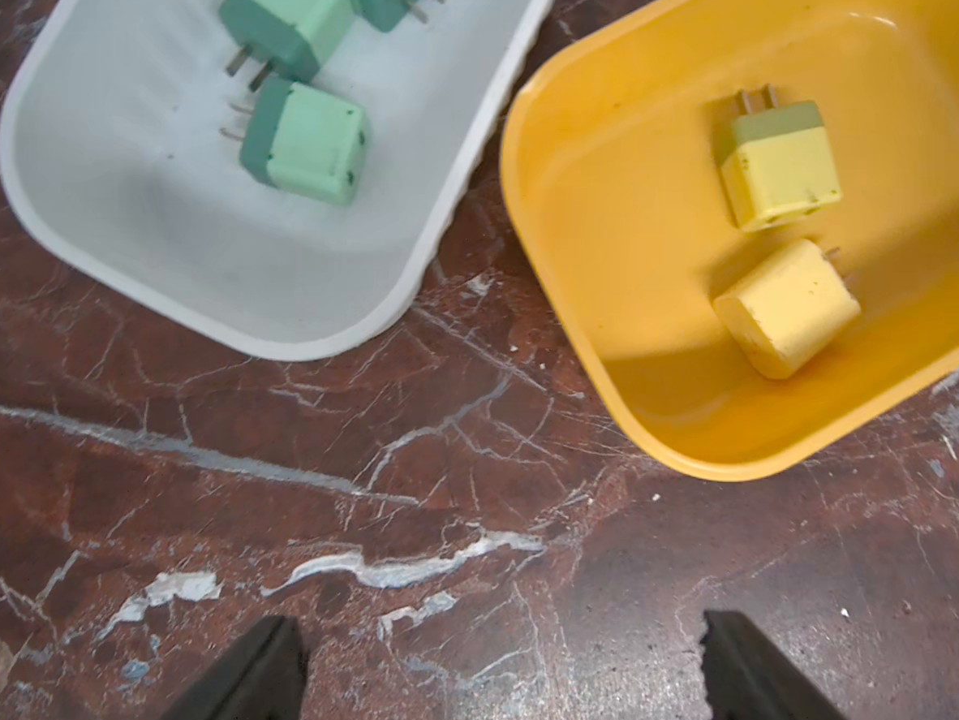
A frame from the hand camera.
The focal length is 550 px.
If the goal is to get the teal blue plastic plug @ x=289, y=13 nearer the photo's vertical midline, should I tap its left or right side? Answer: left
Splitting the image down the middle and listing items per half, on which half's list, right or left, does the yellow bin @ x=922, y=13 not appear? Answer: left
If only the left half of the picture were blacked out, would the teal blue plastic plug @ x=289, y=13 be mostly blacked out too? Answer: yes
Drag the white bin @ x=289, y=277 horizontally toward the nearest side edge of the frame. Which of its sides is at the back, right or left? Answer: right
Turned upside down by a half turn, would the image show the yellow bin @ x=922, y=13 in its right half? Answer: no
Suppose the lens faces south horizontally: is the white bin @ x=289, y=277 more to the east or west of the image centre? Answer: east
